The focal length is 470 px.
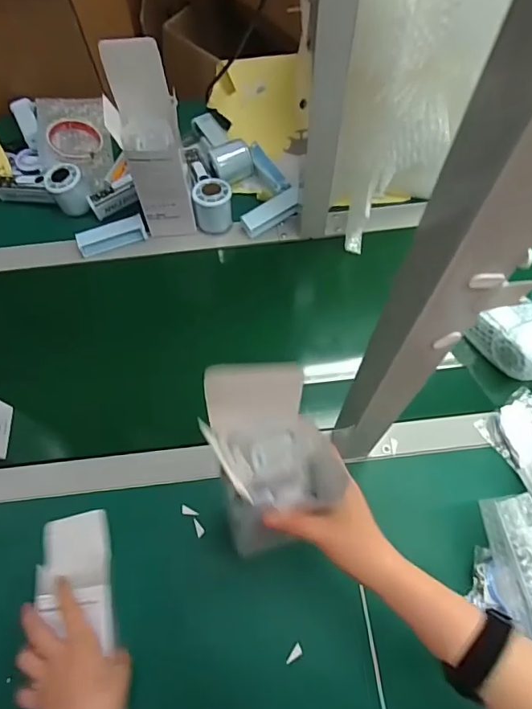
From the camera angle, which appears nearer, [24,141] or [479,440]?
[479,440]

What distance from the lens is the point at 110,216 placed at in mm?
732

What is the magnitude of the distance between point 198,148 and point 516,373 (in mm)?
584

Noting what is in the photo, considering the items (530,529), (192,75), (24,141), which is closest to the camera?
(530,529)

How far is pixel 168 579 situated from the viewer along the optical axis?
51.9 centimetres

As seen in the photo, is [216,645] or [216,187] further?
[216,187]

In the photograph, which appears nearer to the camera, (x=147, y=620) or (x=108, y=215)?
(x=147, y=620)

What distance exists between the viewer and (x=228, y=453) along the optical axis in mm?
341

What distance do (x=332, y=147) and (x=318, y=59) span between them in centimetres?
10.7

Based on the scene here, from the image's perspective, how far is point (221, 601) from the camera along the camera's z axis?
20.42 inches

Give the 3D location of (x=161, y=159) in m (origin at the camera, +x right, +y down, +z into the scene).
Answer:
(-0.132, -0.246, 0.596)

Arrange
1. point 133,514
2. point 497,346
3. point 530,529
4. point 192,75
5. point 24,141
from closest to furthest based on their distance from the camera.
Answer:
1. point 530,529
2. point 133,514
3. point 497,346
4. point 24,141
5. point 192,75

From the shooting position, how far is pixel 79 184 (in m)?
0.699

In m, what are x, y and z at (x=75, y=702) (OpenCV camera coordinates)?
(-0.156, 0.284, 0.369)

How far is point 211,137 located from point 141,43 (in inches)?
9.15

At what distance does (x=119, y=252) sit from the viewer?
2.371 feet

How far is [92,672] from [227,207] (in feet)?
1.918

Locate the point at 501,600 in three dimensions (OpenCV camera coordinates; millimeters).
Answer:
(246, 257, 488)

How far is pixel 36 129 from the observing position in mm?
780

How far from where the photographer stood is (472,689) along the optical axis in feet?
1.112

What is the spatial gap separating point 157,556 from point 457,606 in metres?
0.322

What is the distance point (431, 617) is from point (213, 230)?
574mm

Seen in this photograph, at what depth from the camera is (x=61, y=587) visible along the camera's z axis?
0.441 meters
